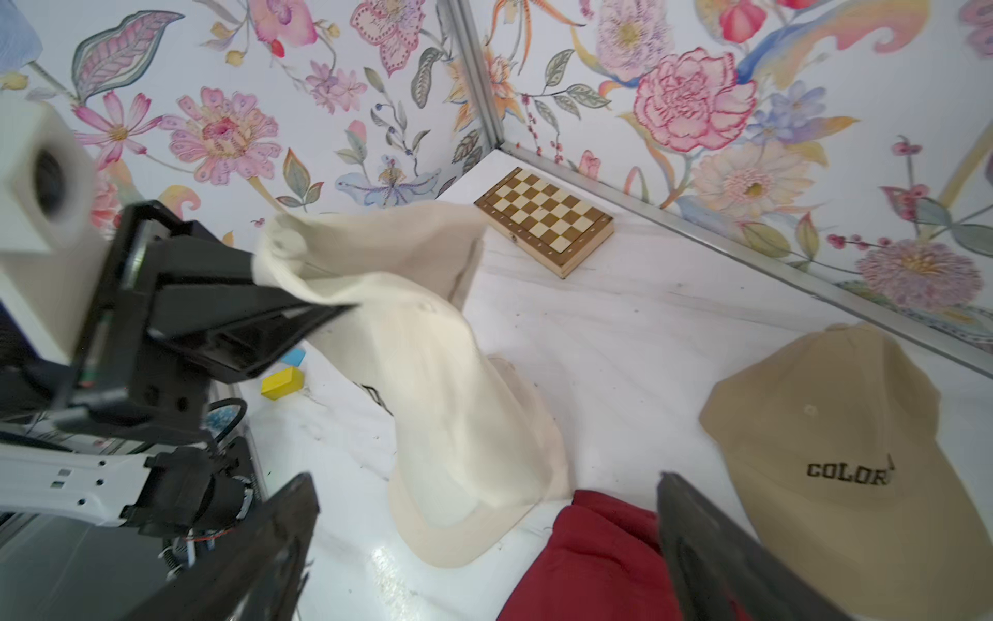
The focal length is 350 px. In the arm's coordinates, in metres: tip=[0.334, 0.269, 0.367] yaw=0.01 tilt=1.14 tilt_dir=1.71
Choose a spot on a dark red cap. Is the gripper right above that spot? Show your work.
Dark red cap: at (596, 559)
Spot straight below the gripper: (570, 558)
Offset right in the image ≈ 0.021 m
Offset up in the image ≈ -0.001 m
Image right, in the arm's axes = (cos(yaw), sin(yaw)) = (cos(0.01), sin(0.01)) = (1.000, 0.010)
Image up, in the arm's axes = (-sin(yaw), cos(yaw)) = (-0.010, 1.000)
Move = offset right * image right + offset up * image up = 0.021 * (1.000, 0.010) + (-0.001) * (-0.010, 1.000) = (0.021, -0.001) m
Target = tip + move = (0.334, 0.269) + (0.021, -0.001) = (0.355, 0.268) m
Distance to move = sqrt(0.021^2 + (-0.001)^2) = 0.021 m
Lined up (within 0.02 m)? 0.021 >= 0.02, so no
